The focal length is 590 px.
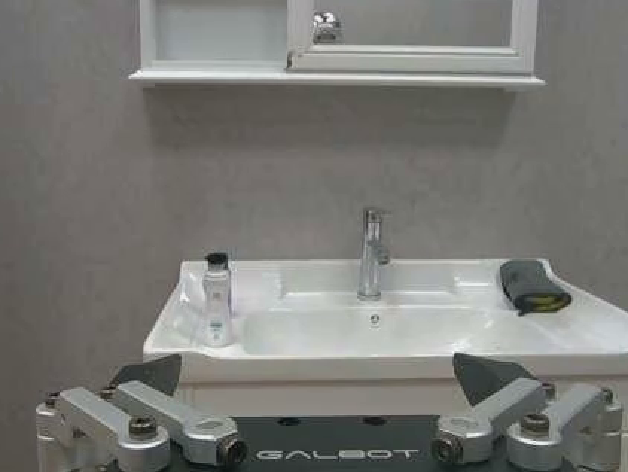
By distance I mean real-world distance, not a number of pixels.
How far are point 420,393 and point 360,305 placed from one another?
0.352 metres

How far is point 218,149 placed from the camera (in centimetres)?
117.5

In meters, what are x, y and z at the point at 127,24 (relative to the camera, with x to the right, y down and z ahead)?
(-0.363, -0.411, 1.119)

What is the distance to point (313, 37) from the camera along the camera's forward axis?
107.0 centimetres

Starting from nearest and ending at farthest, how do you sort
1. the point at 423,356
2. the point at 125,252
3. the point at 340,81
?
1. the point at 423,356
2. the point at 340,81
3. the point at 125,252

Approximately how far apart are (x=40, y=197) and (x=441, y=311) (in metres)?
0.830

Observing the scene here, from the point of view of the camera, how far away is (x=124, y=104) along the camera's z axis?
1.144 meters

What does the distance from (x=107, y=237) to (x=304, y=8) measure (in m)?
0.595

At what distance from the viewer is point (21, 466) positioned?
1.271 m

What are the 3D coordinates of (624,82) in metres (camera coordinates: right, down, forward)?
(0.636, -0.315, 1.222)

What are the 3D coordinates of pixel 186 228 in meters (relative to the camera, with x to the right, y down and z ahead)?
(-0.262, -0.015, 1.198)

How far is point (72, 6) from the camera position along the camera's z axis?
1105mm

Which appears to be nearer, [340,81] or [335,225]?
[340,81]

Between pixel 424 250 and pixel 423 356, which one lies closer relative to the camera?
pixel 423 356

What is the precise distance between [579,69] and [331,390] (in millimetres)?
855

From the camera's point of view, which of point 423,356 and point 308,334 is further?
point 308,334

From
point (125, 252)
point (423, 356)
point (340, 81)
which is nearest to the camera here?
point (423, 356)

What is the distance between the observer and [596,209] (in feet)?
4.150

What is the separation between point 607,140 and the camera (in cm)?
124.1

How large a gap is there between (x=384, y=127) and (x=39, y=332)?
2.756 feet

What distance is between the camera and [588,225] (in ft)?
4.165

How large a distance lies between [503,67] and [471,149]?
0.614ft

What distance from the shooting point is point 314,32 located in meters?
1.077
